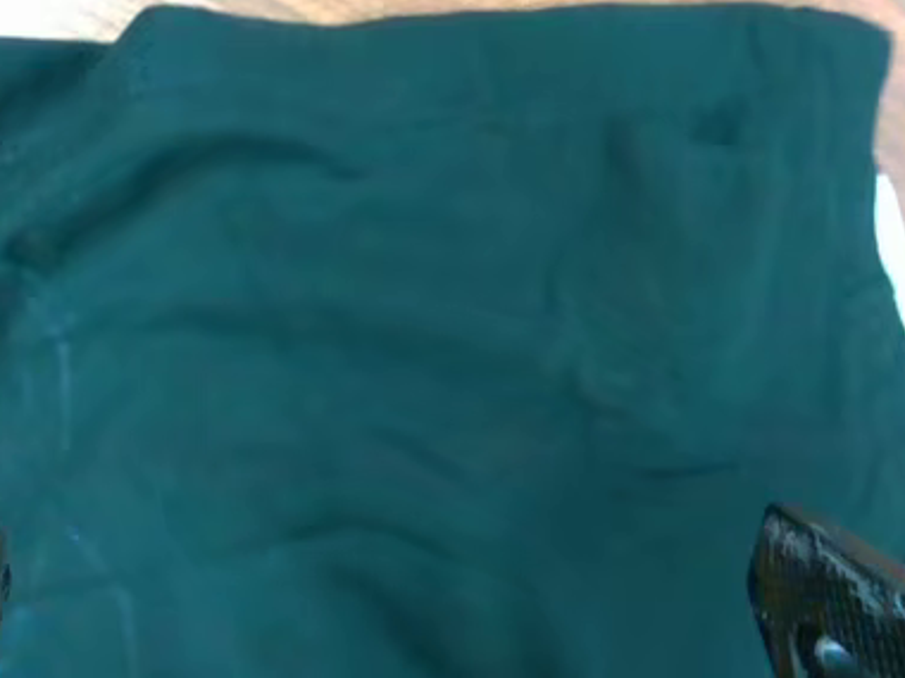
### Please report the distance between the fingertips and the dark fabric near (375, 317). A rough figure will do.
7 inches

